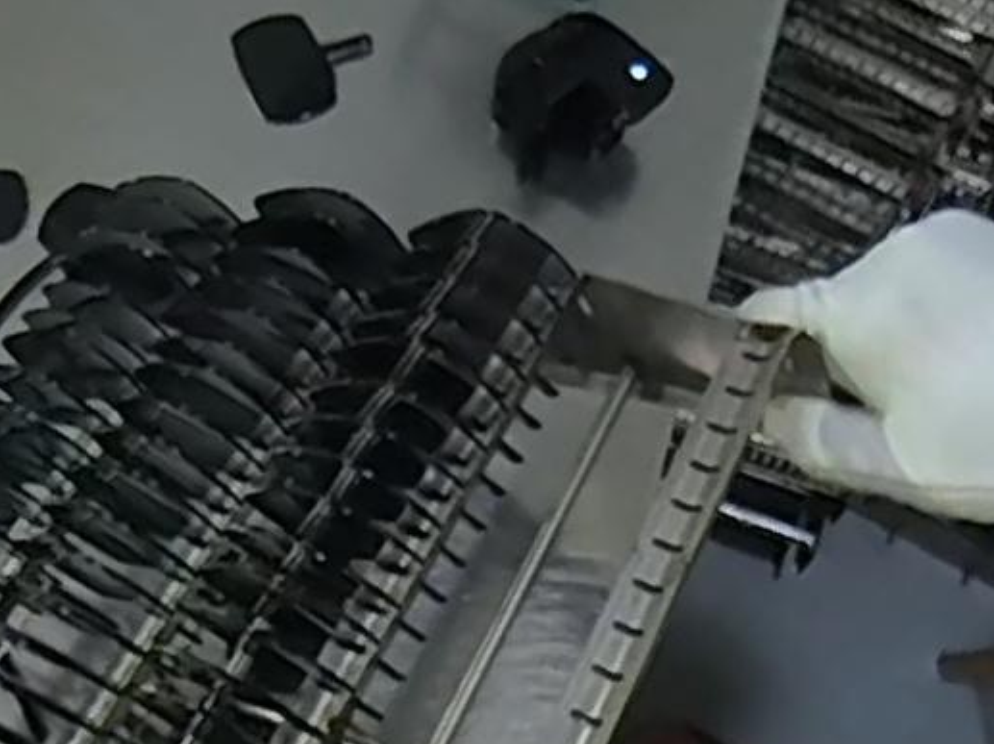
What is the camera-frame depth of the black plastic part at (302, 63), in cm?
60.4
